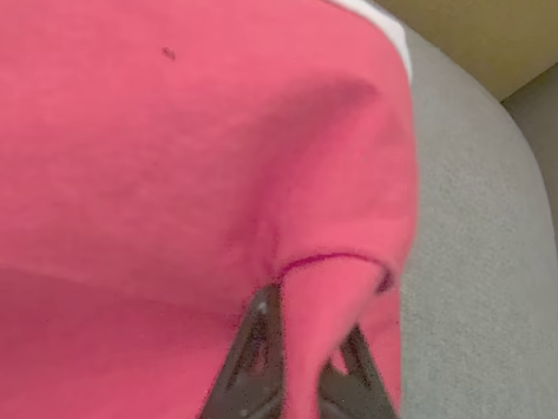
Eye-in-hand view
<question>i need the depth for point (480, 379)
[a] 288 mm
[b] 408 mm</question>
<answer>[a]</answer>
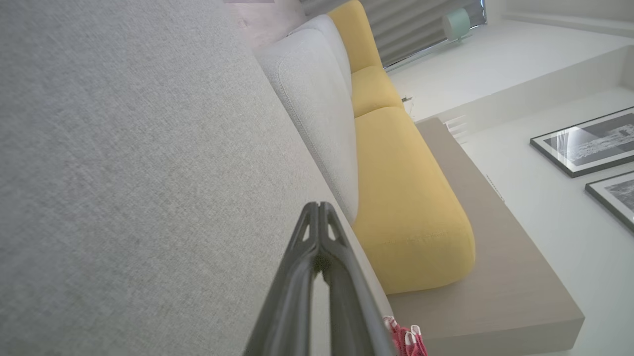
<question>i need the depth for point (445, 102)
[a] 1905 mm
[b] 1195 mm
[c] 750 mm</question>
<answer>[a]</answer>
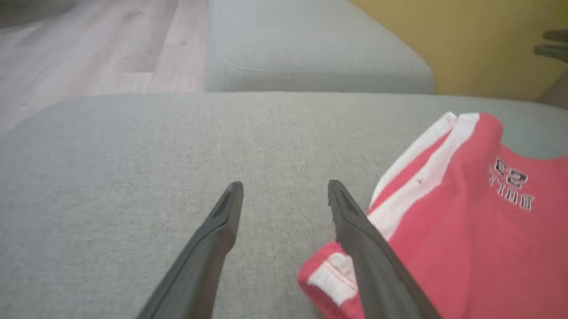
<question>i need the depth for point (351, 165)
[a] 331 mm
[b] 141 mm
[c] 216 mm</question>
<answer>[c]</answer>
